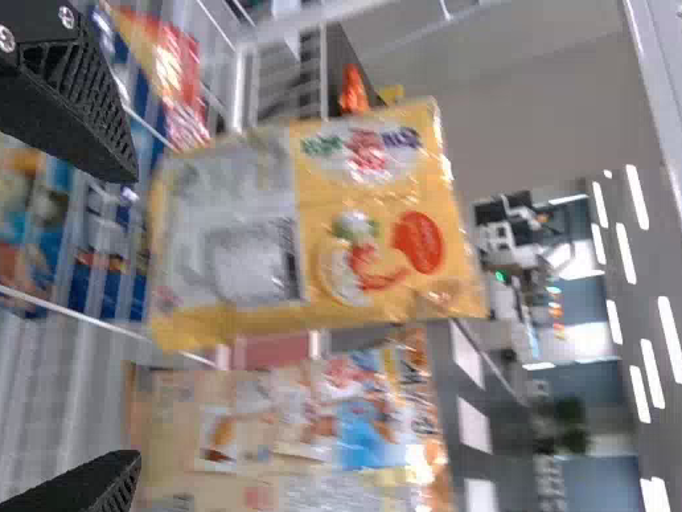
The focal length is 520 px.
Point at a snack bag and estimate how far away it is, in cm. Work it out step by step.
Location: (303, 225)
Edges: (154, 241), (456, 208)
Span in the image = √((456 − 154)² + (241 − 208)²) = 304 px
Actual span ≈ 21.9 cm
Distance = focal length × actual span ÷ span in the image = 520 × 21.9 ÷ 304 = 37.5 cm
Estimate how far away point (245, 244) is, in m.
0.353
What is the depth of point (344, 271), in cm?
34.9
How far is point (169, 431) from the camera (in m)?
0.320
